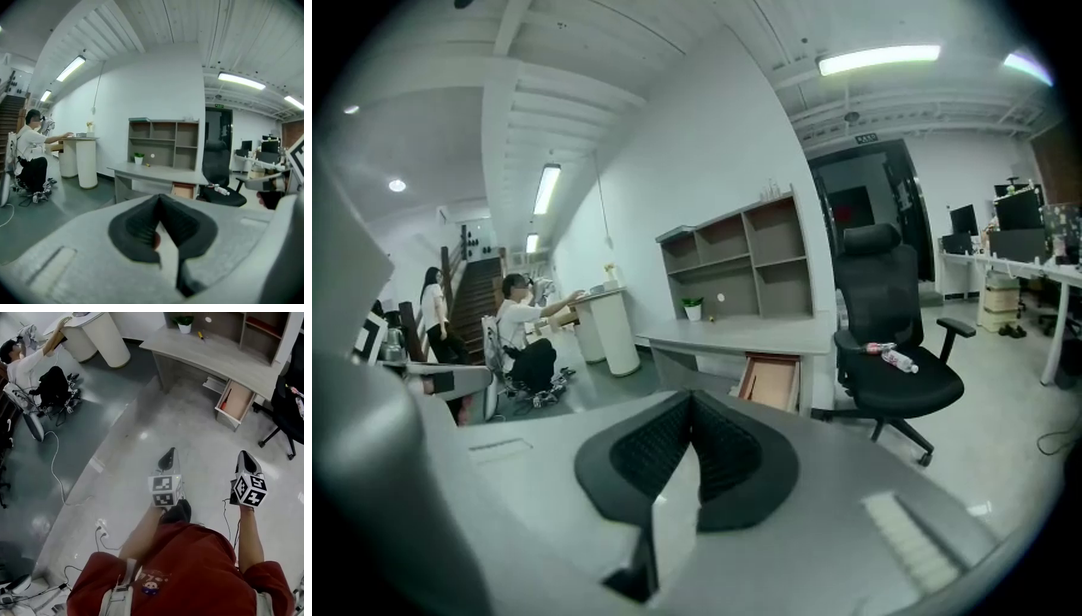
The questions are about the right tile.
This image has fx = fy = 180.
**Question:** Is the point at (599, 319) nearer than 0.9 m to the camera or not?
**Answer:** No

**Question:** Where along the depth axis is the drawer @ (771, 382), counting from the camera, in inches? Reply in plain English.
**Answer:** Relative to the camera, the drawer @ (771, 382) sits at a depth of 24.7 in.

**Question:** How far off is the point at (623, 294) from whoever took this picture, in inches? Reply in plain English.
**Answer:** The point at (623, 294) sits 78.6 in from the camera.

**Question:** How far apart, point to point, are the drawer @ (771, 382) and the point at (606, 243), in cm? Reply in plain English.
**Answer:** The distance from the drawer @ (771, 382) to the point at (606, 243) is 218.0 cm.

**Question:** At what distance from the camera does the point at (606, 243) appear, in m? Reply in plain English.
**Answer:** In camera coordinates, the point at (606, 243) has a depth of 2.004 m.

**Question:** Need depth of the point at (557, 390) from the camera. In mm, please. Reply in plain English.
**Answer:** The range from the camera to the point at (557, 390) is 1299 mm.

